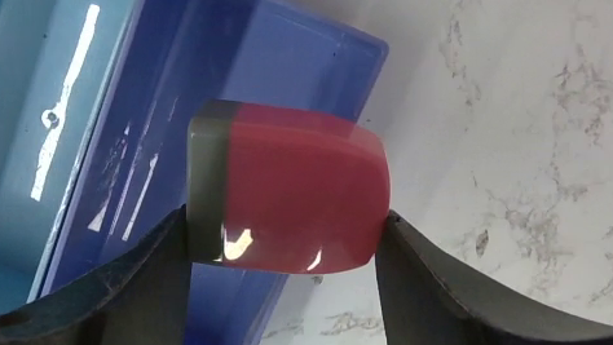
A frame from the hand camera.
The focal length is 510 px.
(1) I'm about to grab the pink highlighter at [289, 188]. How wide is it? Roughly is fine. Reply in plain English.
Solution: Somewhere near 5 centimetres.
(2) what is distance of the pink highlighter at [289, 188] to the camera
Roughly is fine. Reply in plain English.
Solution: I'd say 13 centimetres.
